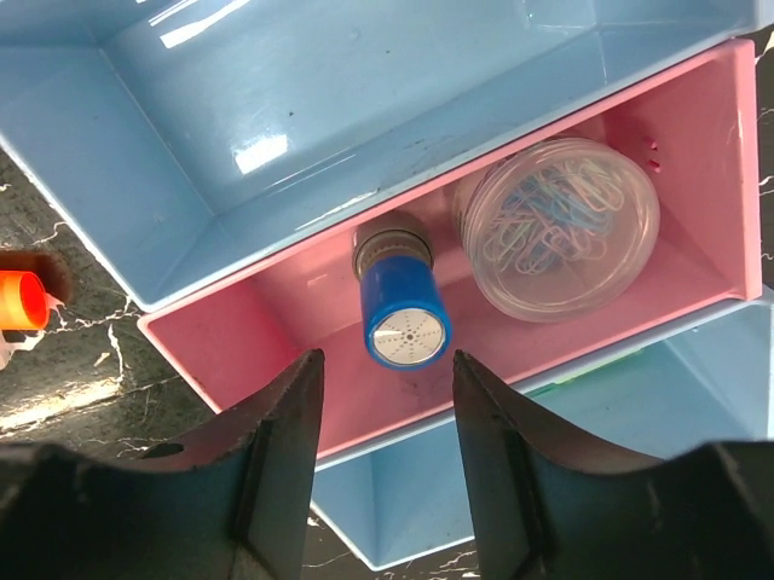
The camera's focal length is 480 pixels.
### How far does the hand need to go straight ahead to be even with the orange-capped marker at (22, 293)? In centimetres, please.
about 4.1 centimetres

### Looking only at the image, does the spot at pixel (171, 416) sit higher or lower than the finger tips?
lower

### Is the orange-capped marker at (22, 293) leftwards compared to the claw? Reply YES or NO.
YES

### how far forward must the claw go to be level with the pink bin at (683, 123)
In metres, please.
about 0.039 metres

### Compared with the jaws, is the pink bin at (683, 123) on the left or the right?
right

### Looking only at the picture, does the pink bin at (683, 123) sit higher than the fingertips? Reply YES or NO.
YES

